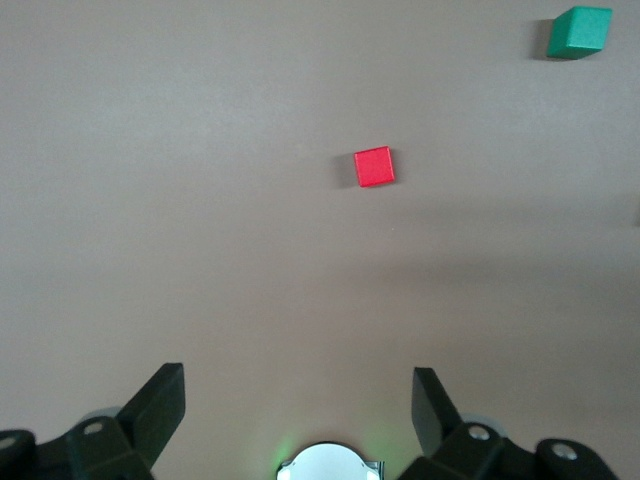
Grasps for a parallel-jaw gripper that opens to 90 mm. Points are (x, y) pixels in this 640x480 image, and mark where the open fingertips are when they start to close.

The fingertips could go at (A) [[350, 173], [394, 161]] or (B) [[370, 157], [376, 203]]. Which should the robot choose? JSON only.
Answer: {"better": "A", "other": "finger_hits_object"}

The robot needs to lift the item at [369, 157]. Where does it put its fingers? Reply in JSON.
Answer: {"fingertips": [[348, 171], [395, 161]]}

